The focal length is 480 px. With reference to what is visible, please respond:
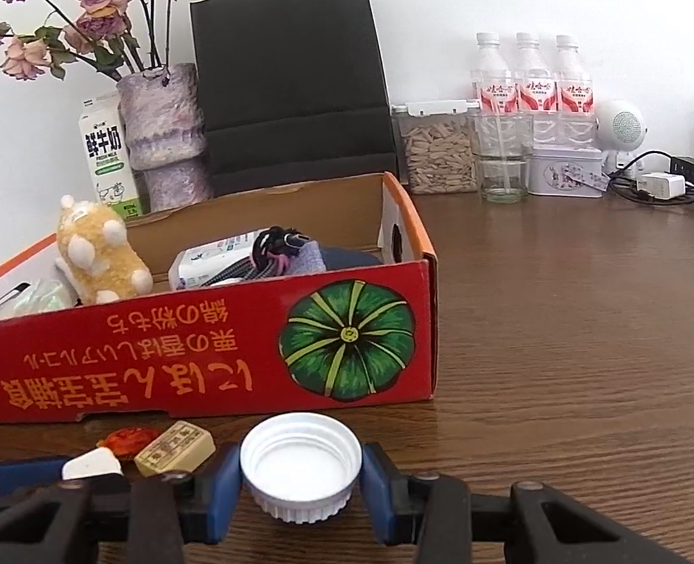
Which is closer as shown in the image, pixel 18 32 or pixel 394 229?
pixel 394 229

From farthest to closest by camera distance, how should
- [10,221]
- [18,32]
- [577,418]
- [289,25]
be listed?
1. [10,221]
2. [18,32]
3. [289,25]
4. [577,418]

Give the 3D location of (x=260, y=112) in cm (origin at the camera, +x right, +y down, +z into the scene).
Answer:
(-11.4, -23.5, 61.9)

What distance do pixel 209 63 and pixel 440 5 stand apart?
351 mm

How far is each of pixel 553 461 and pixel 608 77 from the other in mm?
692

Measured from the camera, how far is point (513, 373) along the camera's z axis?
0.234 metres

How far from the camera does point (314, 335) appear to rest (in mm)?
205

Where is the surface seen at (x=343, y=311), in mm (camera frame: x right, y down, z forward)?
(-1, 12, 200)

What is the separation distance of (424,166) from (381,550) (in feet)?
1.796

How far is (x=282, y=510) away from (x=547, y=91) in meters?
0.678

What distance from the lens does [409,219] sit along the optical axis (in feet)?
0.842

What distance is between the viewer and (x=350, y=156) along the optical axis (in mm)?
623

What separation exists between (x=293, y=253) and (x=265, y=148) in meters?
0.408

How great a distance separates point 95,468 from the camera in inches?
6.66

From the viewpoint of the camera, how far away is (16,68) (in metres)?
0.499

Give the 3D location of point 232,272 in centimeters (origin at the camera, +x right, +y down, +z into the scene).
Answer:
(-7.5, -0.7, 30.6)

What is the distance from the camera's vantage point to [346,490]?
12.7cm

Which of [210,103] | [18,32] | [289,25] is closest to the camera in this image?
[289,25]

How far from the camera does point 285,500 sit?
0.403 ft

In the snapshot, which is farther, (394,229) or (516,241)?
(516,241)

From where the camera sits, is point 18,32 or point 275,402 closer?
point 275,402

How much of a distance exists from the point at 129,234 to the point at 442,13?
1.808ft

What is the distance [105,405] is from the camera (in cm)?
22.3
